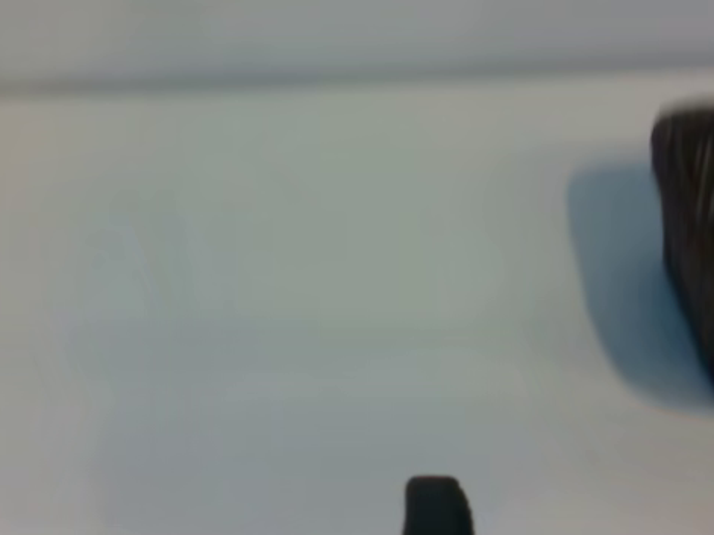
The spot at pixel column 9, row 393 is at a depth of 452 mm.
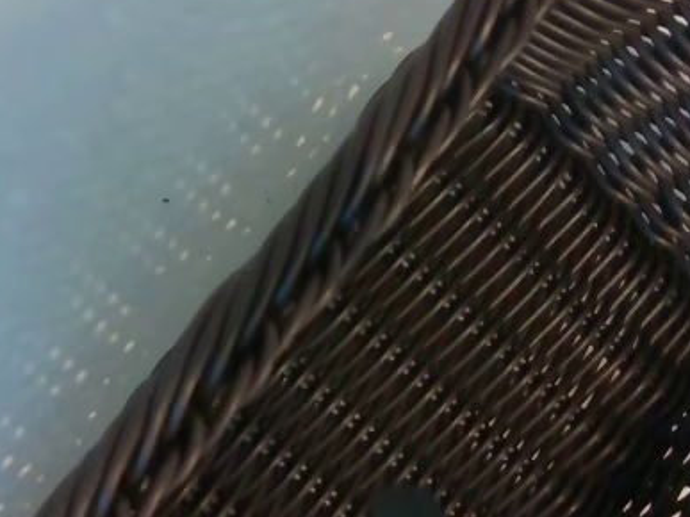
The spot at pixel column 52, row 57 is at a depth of 247 mm.
